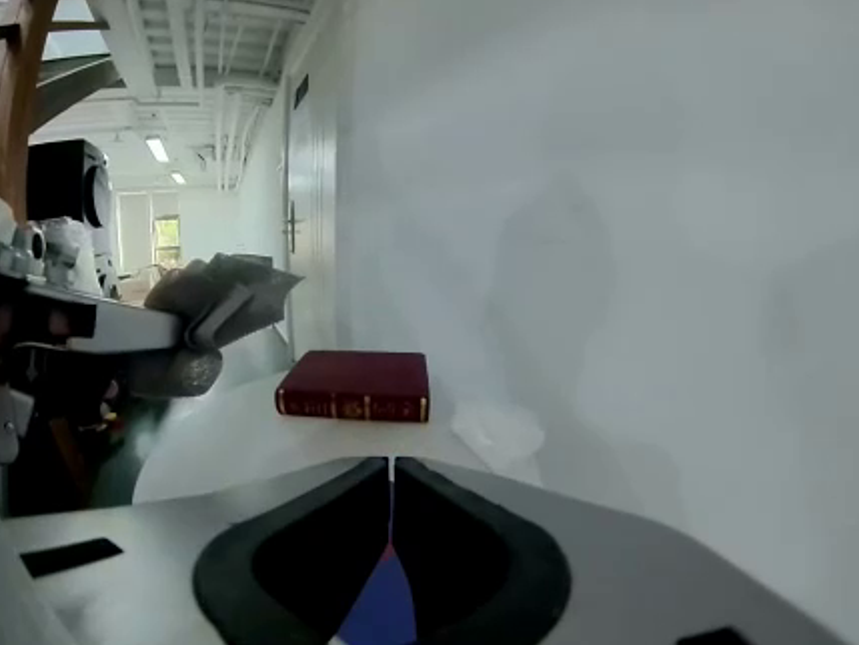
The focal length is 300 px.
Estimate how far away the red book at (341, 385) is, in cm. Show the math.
True size: about 21.8 cm
Endpoints: (281, 383), (427, 388)
Apparent size = sqrt((427 - 281)^2 + (388 - 383)^2) = 146 px
Distance from the camera = focal length * true size / apparent size = 300 * 21.8 / 146 = 44.8 cm
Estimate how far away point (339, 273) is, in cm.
119.6
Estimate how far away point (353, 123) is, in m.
0.969
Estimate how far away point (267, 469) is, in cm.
32.6
